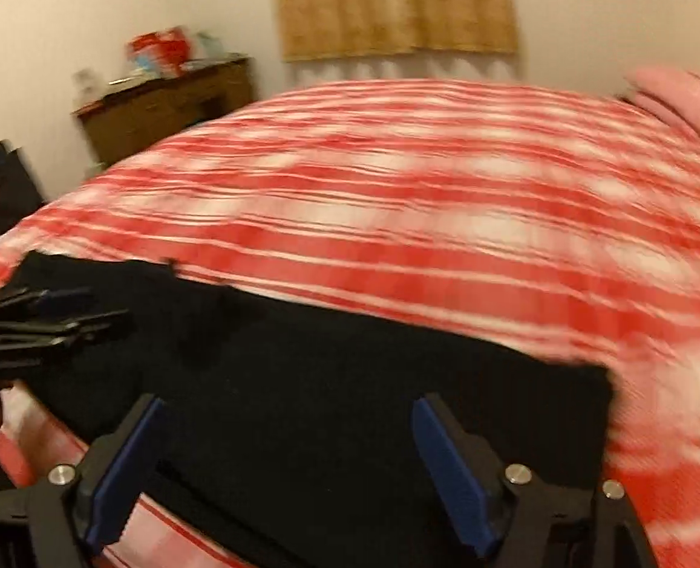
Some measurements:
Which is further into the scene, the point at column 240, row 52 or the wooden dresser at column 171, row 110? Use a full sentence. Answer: As for the point at column 240, row 52 and the wooden dresser at column 171, row 110, the farther away is the point at column 240, row 52.
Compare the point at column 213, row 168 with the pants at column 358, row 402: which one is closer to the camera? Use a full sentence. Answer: From the camera's viewpoint, the closer of the point at column 213, row 168 and the pants at column 358, row 402 is the pants at column 358, row 402.
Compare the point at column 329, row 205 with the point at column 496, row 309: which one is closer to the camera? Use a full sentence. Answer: Weighing the point at column 329, row 205 against the point at column 496, row 309 for camera distance, the nearer is the point at column 496, row 309.
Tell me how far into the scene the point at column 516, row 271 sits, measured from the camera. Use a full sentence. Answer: The point at column 516, row 271 appears at a camera distance of 266 mm.
